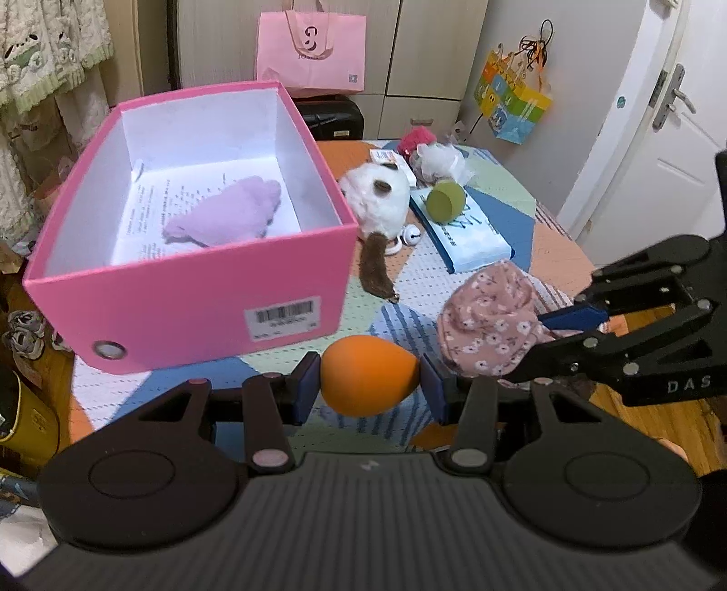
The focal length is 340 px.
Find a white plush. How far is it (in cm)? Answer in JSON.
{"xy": [382, 214], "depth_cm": 30.4}
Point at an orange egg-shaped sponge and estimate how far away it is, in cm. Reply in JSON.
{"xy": [367, 374], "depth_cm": 13.9}
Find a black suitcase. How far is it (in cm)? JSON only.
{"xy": [331, 117], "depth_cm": 88.4}
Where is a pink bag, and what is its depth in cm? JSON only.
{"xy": [314, 52], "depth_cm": 79.8}
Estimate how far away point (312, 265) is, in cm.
18.8
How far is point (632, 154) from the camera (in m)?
0.69
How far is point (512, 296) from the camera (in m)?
0.15
